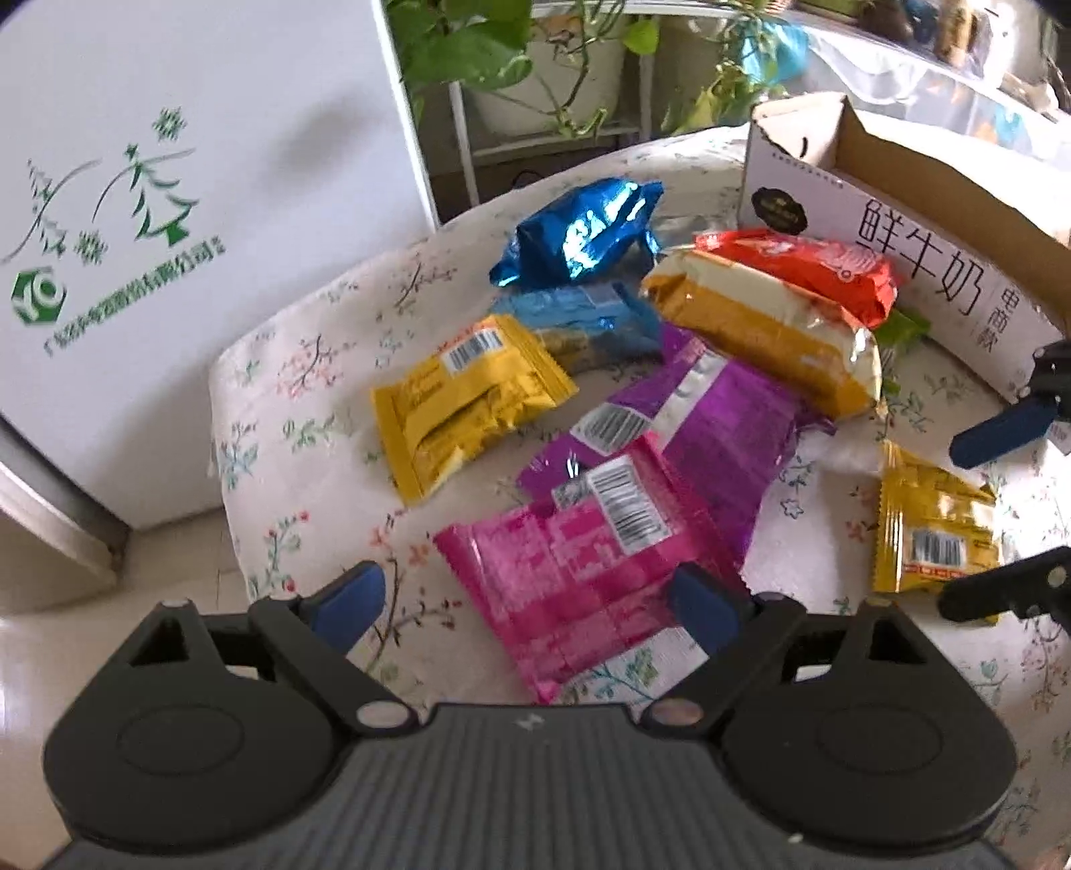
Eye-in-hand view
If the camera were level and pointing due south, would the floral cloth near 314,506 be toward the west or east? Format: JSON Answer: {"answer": "east"}
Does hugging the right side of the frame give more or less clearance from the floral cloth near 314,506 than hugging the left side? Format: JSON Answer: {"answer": "more"}
